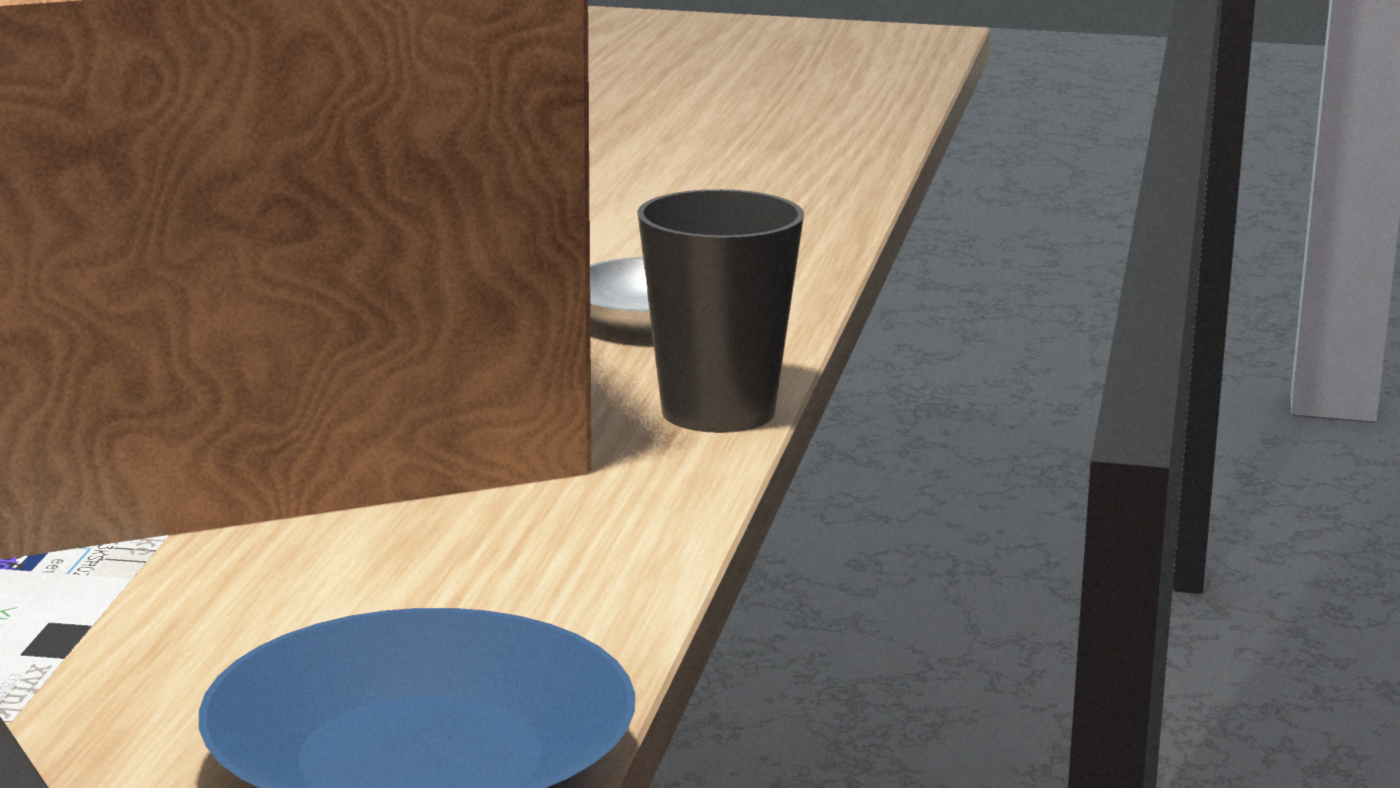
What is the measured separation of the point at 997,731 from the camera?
2.512 m

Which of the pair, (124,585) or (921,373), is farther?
(921,373)

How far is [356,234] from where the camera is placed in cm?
108.7

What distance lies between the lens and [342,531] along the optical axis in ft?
3.632

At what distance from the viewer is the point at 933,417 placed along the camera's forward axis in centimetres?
332.0

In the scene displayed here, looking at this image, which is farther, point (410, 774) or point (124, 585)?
point (124, 585)

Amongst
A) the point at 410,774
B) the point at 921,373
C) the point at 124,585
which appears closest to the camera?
the point at 410,774

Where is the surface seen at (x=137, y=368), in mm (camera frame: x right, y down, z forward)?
(-240, -11, 1070)

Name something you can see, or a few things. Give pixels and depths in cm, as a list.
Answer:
- plate (418, 703): 94.8 cm

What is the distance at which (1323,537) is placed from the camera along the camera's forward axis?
2.966 metres

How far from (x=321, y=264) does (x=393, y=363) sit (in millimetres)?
58

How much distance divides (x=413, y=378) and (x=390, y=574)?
3.93 inches

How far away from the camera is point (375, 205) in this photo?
108.6 centimetres

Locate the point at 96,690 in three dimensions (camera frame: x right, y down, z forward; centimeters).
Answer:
(-23.3, 11.4, 96.5)

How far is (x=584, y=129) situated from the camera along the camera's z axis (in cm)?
111.5

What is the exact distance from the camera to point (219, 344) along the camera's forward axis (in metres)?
1.080

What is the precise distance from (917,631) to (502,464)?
1620mm

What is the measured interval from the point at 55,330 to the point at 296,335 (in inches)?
4.06
